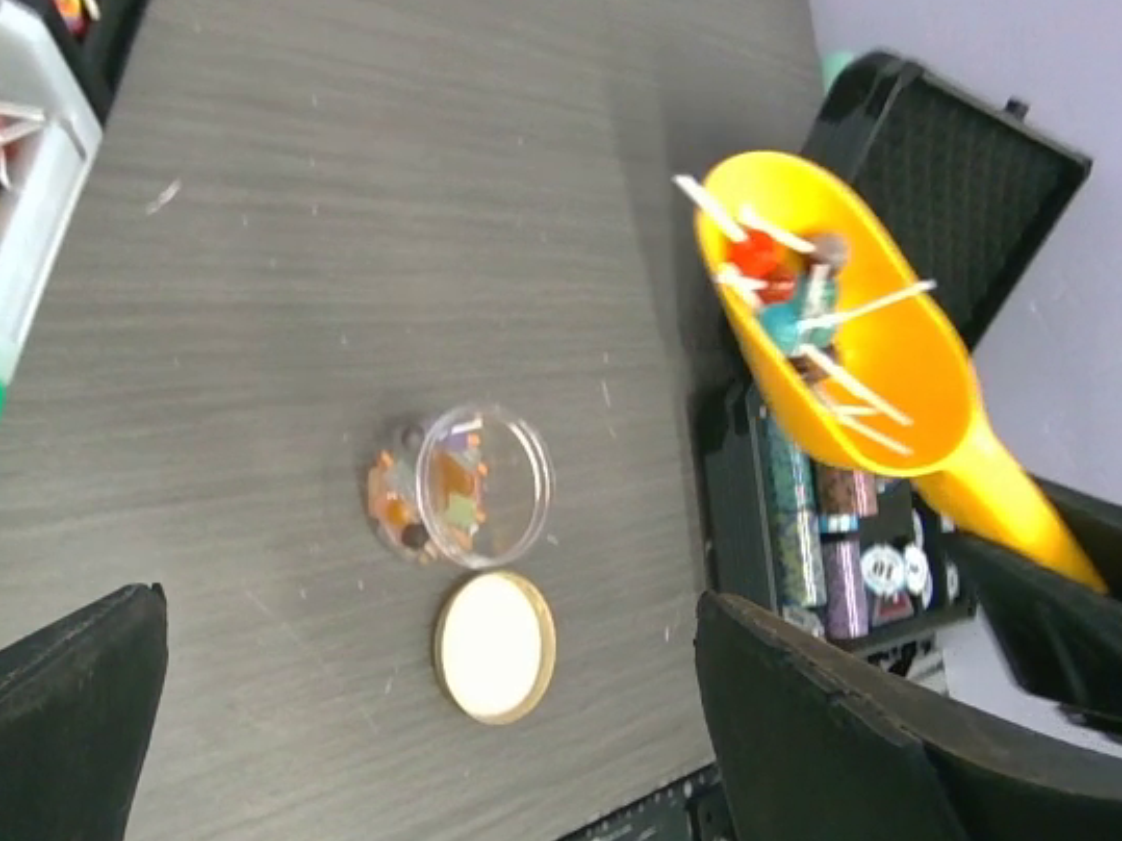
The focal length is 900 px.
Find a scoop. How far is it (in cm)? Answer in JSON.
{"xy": [900, 348], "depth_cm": 29.3}
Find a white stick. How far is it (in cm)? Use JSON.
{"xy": [827, 363], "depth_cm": 29.1}
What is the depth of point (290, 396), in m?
0.46
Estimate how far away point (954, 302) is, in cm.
76.9
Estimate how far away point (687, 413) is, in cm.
66.4
